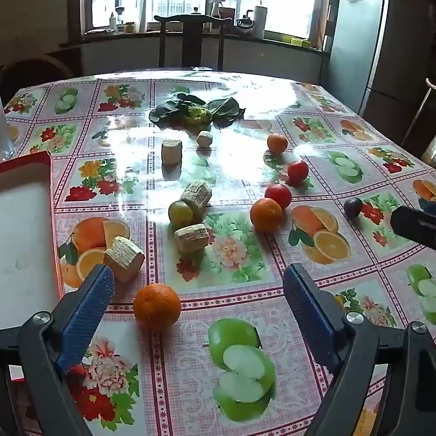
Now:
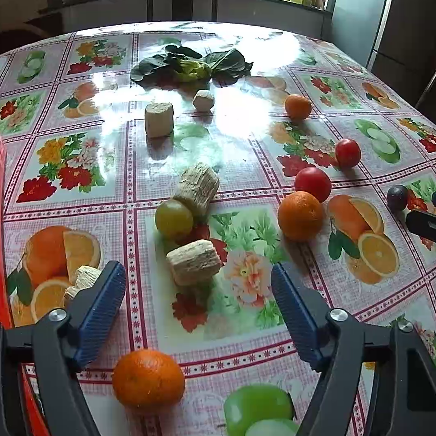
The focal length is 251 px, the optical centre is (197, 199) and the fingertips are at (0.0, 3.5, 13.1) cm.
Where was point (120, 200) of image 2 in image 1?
[144, 203]
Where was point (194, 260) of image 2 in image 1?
[192, 233]
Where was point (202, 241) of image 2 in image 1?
[198, 225]
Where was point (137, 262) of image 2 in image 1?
[155, 239]
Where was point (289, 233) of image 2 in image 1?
[257, 226]
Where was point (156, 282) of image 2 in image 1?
[166, 252]
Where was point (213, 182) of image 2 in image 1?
[207, 192]
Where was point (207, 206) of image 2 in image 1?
[202, 207]
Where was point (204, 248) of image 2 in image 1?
[199, 227]
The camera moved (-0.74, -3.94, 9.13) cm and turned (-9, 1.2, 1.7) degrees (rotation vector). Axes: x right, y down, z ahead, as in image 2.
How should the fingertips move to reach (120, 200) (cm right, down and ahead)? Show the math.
Same point in image 1: (144, 203)
Lens distortion: small
Without the rotation = (144, 203) rotated by (9, -1.2, -1.7) degrees = (137, 165)
Parallax in y = 165 − 200 = -35 px
Pixels from centre = 165 − 199 = -34 px
Depth = (focal length × move down − pixels from centre × move ahead) / parallax = (251 × (-3.94) − (-34) × 9.13) / (-35) = (-988.94 − (-310.42)) / (-35) = -678.52 / (-35) = 19.4 cm
Right of the camera ≈ -6.1 cm
Down from the camera ≈ 0.1 cm
From the fingertips = (right, down, depth) − fingertips = (-6.1, 0.1, 19.4) − (0.0, 3.5, 13.1) = (-6.1, -3.4, 6.3) cm
Would closing now pinch that exact spot? no
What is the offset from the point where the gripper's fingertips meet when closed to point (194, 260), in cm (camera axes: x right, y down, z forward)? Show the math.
Same point in image 1: (192, 233)
Lens distortion: small
Without the rotation = (192, 233) rotated by (9, -1.2, -1.7) degrees = (187, 194)
Parallax in y = 194 − 260 = -66 px
Pixels from centre = 194 − 199 = -5 px
Depth = (focal length × move down − pixels from centre × move ahead) / parallax = (251 × (-3.94) − (-5) × 9.13) / (-66) = (-988.94 − (-45.65)) / (-66) = -943.29 / (-66) = 14.3 cm
Right of the camera = (x − centre x) × depth / focal length = (194 − 197) × 14.3 / 251 = -0.2 cm
Down from the camera = (y − centre y) × depth / focal length = (260 − 199) × 14.3 / 251 = 3.5 cm
From the fingertips = (right, down, depth) − fingertips = (-0.2, 3.5, 14.3) − (0.0, 3.5, 13.1) = (-0.2, 0.0, 1.2) cm
Would closing now pinch that exact spot? maybe
